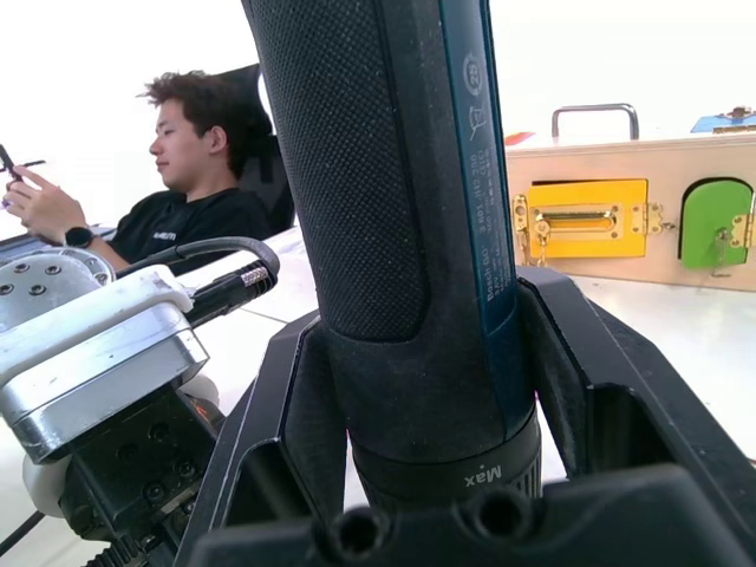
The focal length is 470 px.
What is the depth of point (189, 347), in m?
0.107
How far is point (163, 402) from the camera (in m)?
0.106
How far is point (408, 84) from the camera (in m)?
0.059
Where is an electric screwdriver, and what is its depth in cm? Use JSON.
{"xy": [382, 85], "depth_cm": 6.0}
